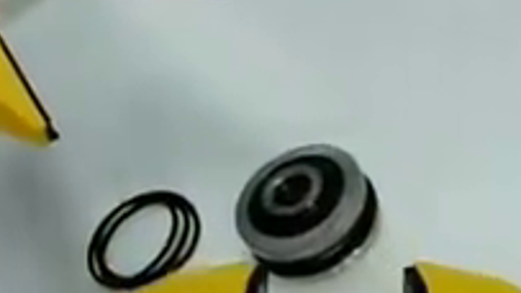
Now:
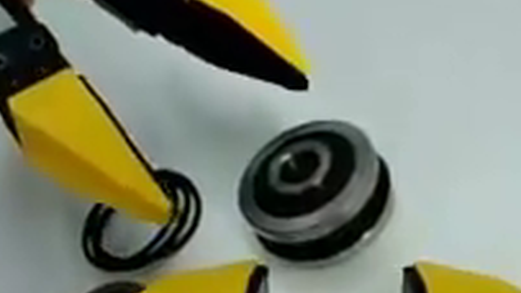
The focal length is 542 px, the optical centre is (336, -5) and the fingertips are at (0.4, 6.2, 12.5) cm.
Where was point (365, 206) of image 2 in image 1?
[354, 225]
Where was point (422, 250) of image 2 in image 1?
[419, 254]
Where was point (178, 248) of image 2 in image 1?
[179, 265]
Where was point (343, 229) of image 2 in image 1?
[333, 248]
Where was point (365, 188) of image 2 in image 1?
[354, 209]
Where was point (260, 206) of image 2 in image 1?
[255, 227]
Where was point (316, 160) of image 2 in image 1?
[308, 184]
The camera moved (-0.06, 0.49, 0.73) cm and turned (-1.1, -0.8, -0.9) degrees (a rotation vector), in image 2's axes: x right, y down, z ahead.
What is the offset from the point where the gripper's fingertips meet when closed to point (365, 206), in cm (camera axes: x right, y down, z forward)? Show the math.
Same point in image 1: (354, 225)
Lens distortion: too large to triangulate
Depth: about 13.5 cm
Right of the camera: about 0.8 cm
Down from the camera: about 5.6 cm
Offset = (right, down, depth) - fingertips = (0.8, 5.6, 13.5) - (0.4, 6.2, 12.5) = (0.4, -0.6, 1.0) cm
Between the fingers? maybe
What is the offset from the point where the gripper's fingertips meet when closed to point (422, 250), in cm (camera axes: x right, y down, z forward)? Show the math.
Same point in image 1: (419, 254)
Lens distortion: too large to triangulate
Depth: about 13.2 cm
Right of the camera: about 2.3 cm
Down from the camera: about 6.8 cm
Offset = (right, down, depth) - fingertips = (2.3, 6.8, 13.2) - (0.4, 6.2, 12.5) = (1.9, 0.6, 0.7) cm
Between the fingers? maybe
